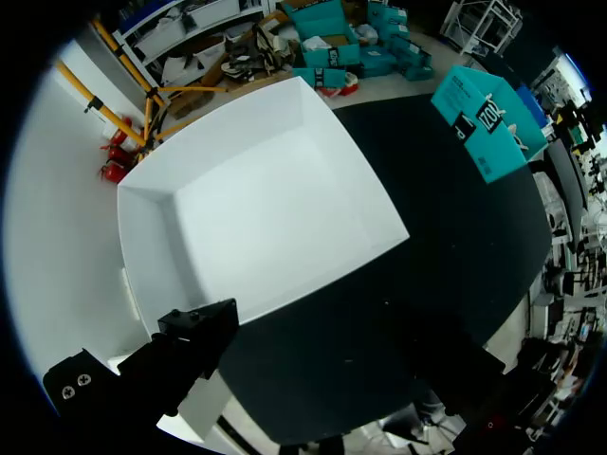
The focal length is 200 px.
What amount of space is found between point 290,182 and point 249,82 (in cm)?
139.5

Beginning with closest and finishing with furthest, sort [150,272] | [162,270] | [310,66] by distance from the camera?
[150,272] → [162,270] → [310,66]

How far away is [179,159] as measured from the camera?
0.297m

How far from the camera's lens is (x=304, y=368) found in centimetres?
31.4

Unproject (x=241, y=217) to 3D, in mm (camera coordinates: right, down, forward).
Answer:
(-124, -28, 357)

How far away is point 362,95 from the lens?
1217mm

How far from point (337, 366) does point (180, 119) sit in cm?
192.3

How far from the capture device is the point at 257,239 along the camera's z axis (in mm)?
350

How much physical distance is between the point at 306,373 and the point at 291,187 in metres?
0.354

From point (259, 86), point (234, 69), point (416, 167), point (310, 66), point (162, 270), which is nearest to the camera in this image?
point (162, 270)

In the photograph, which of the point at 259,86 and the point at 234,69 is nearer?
the point at 234,69

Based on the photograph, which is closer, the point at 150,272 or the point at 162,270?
the point at 150,272

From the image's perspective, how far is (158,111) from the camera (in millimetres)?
1262

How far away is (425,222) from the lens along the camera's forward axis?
352mm

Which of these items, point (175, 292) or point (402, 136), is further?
point (402, 136)

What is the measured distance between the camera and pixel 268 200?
0.360 m

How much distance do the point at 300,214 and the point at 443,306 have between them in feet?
1.138

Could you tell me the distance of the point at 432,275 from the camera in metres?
0.336

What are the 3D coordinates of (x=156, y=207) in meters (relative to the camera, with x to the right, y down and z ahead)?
(-0.336, -0.057, 0.349)

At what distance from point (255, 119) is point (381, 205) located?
0.259m

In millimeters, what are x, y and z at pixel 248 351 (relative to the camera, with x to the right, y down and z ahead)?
(-115, 224, 319)

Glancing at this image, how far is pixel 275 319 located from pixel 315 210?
20.8cm

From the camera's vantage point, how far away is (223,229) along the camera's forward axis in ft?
1.162
